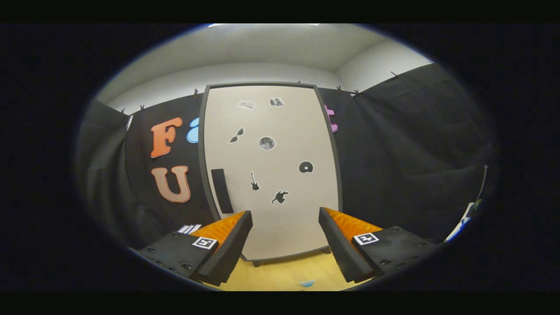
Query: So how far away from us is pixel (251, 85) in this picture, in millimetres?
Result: It's 382 mm away.
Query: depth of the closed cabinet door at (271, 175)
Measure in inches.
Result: 14.7 in, roughly.
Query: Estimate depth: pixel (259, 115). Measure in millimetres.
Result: The depth is 376 mm.
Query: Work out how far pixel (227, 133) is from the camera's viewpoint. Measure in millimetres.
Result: Roughly 349 mm.
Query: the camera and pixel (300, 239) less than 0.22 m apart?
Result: No
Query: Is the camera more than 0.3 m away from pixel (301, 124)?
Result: Yes
